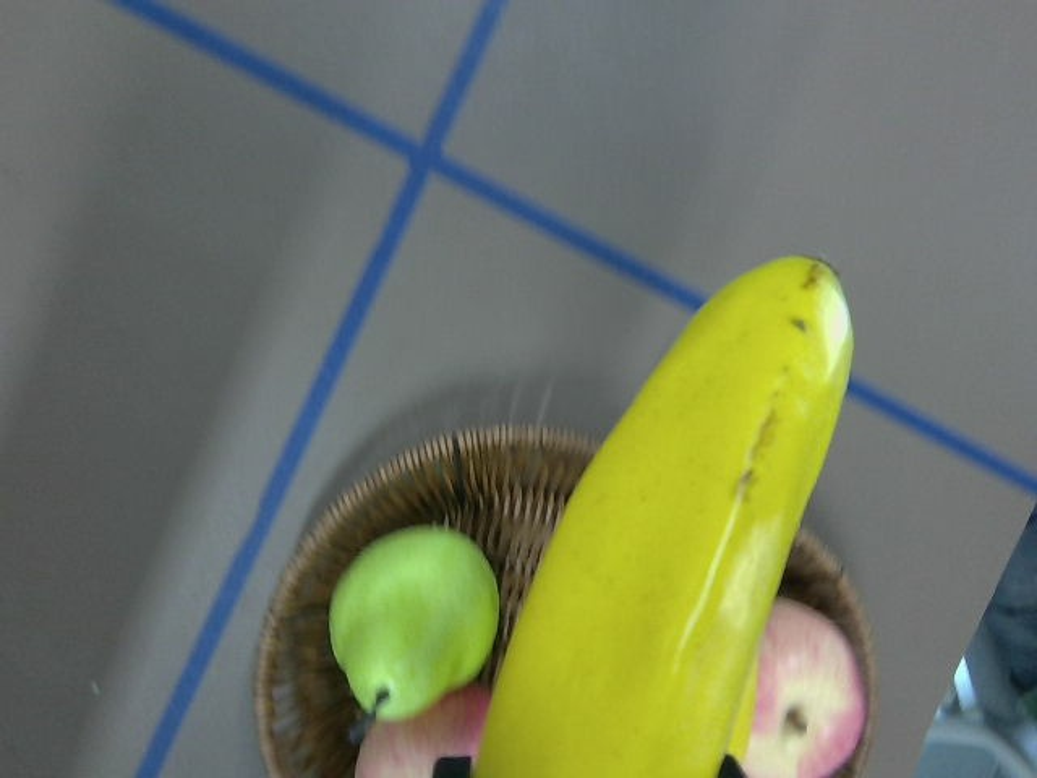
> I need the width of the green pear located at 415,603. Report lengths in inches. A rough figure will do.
~3 inches
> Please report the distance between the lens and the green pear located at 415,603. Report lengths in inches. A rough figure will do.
~11 inches
